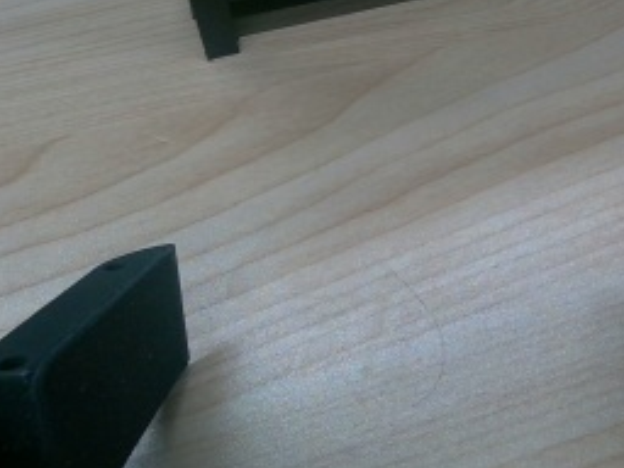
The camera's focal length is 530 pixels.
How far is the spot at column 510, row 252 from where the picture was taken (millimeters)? The camera is 112 millimeters from the spot at column 510, row 252.
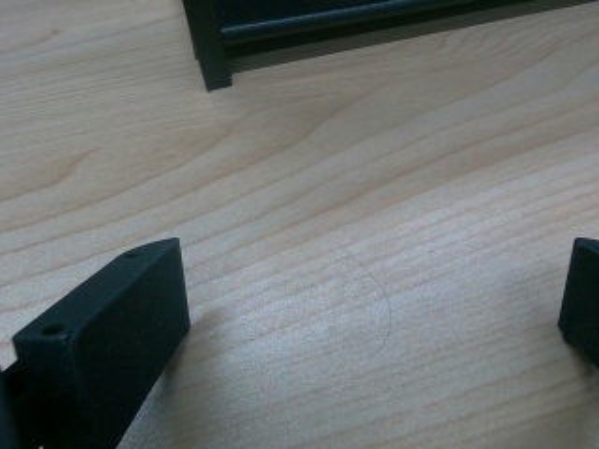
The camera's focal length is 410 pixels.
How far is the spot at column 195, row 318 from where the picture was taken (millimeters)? The camera is 106 millimeters from the spot at column 195, row 318.
